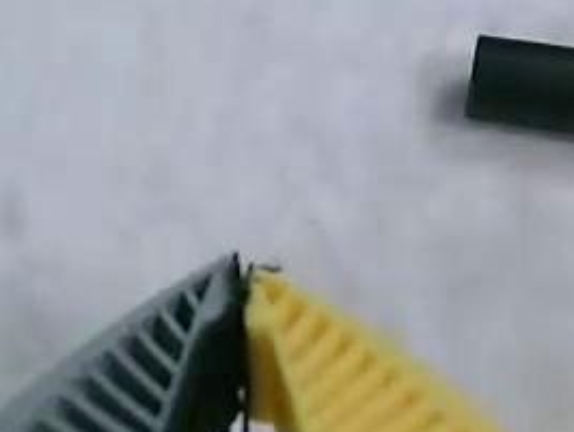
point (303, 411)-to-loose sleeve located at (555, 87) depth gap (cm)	8
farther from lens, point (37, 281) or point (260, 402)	point (37, 281)
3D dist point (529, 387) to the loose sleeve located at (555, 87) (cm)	6
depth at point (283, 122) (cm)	20
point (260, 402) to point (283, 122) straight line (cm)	9
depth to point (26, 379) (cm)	18
